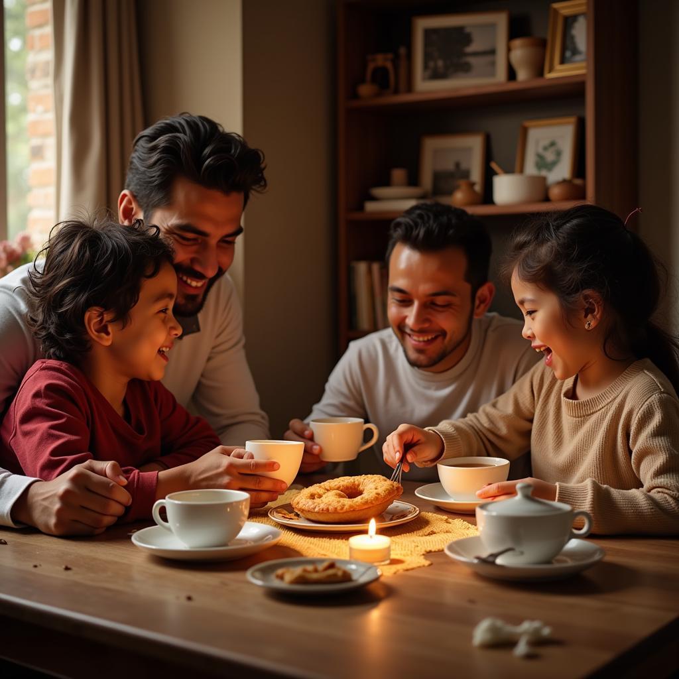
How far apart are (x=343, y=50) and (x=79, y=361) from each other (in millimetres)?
2096

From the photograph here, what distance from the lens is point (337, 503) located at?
1553mm

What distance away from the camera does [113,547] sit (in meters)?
1.46

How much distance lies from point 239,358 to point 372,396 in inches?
16.4

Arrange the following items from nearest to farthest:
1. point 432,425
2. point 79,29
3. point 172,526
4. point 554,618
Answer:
point 554,618 → point 172,526 → point 432,425 → point 79,29

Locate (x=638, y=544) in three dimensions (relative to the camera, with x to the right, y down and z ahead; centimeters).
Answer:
(51, 35, 149)

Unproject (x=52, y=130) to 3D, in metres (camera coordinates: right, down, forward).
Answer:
(-1.14, -0.83, 3.49)

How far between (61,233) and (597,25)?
197cm

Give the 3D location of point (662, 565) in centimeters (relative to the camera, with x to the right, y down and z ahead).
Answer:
(50, 35, 136)

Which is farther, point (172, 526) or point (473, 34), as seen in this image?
point (473, 34)

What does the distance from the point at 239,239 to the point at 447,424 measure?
1412mm

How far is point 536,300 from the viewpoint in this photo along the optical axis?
1901 mm

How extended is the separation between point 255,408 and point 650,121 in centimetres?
184

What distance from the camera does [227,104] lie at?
320 cm

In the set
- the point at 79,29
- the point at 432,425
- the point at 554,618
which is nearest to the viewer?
the point at 554,618

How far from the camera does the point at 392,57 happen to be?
3.54m

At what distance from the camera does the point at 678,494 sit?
1557 millimetres

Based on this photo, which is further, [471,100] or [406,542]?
[471,100]

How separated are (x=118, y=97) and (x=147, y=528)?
2.24 m

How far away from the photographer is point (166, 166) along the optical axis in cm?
223

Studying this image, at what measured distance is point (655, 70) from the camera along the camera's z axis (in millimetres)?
3217

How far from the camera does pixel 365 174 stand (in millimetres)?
3713

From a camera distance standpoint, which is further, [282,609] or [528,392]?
[528,392]
